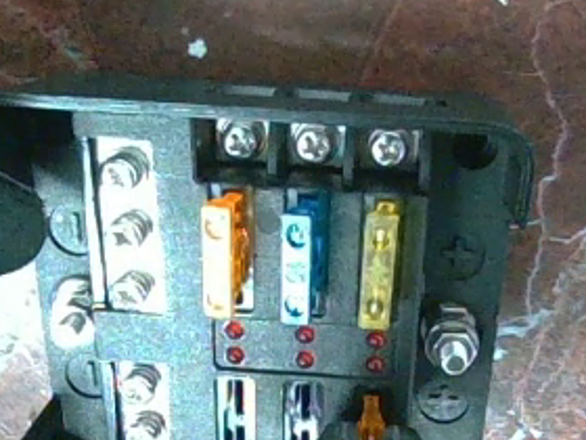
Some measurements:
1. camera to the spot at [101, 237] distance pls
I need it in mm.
141 mm.
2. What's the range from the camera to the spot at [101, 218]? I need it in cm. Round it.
14 cm.
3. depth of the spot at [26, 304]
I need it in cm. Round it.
18 cm.
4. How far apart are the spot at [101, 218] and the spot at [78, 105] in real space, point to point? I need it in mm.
21 mm.
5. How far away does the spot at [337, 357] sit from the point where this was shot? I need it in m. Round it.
0.14 m.
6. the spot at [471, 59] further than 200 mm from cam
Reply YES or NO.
NO.
